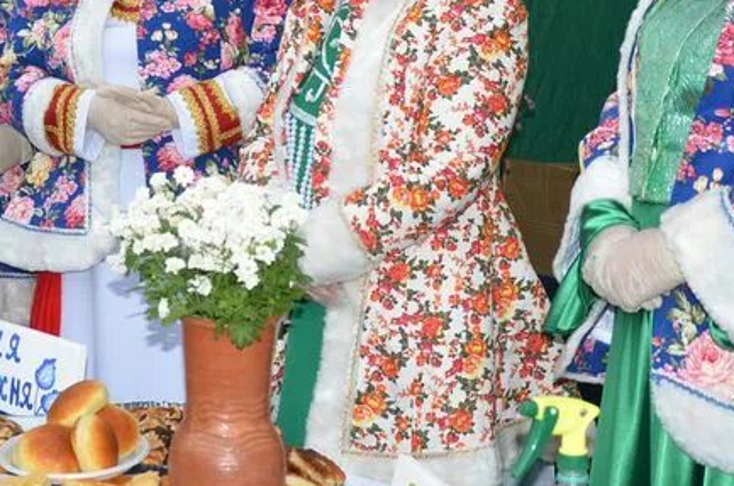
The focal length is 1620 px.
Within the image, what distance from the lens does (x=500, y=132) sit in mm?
2775

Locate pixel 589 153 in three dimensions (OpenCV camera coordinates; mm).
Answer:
(347, -143, 2587)

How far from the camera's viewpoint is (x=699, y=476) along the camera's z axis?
2385 mm

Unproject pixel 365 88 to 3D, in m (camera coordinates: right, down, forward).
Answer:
(0.00, -0.27, 2.87)

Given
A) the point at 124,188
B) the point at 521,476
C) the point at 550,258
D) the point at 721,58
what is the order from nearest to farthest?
the point at 521,476
the point at 721,58
the point at 124,188
the point at 550,258

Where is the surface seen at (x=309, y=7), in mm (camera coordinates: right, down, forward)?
(-109, -449, 3075)

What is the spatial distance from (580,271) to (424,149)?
0.36 meters

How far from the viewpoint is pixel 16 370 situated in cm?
262

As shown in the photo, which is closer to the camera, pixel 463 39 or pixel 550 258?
pixel 463 39

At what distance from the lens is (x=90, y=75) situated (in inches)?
127

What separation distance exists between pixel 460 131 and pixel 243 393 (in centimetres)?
82

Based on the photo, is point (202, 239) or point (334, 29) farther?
point (334, 29)

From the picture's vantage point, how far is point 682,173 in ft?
7.62

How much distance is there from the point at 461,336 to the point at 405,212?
0.30 meters

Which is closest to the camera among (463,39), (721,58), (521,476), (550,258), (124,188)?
(521,476)

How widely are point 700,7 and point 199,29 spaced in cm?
113

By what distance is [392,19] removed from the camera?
2883 millimetres

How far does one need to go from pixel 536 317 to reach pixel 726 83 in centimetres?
90

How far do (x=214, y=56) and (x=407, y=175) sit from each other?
68cm

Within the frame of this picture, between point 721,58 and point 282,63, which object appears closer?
point 721,58

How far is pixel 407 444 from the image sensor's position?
2912 mm

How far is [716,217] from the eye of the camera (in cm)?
220

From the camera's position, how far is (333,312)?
2.94 meters
